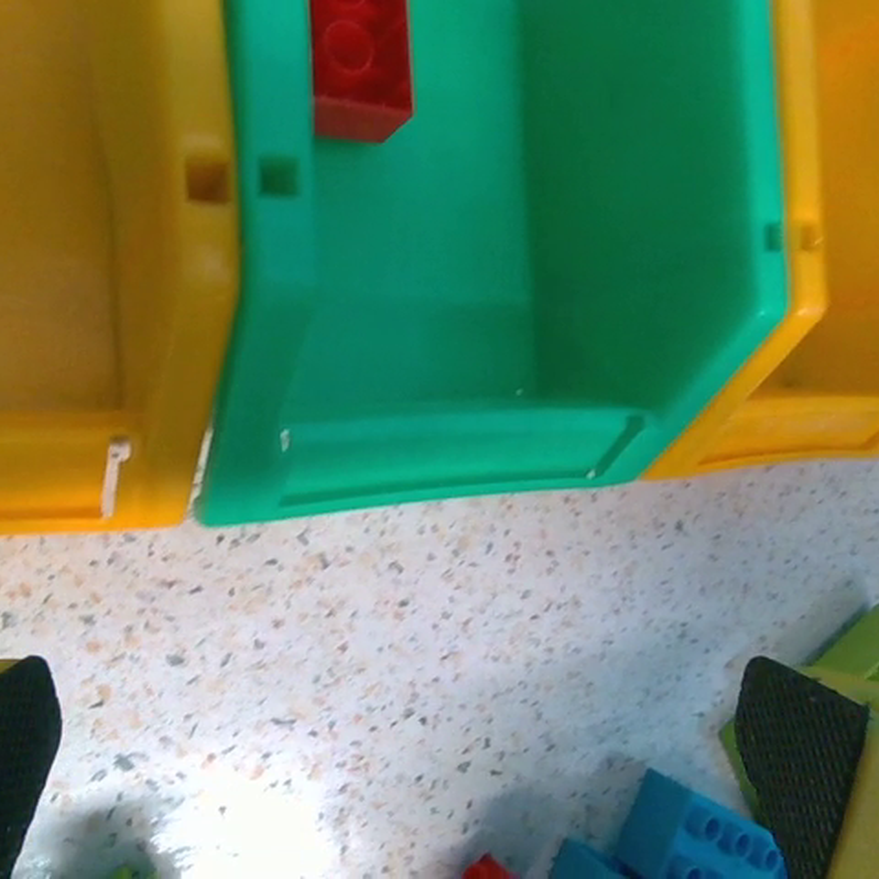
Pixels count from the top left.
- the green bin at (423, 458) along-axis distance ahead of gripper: 7.4 cm
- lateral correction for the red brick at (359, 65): left
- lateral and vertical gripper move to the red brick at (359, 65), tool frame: 1.1 cm left, 7.5 cm up
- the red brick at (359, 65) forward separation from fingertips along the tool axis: 12.7 cm
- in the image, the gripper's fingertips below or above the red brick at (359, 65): below
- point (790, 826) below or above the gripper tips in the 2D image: below
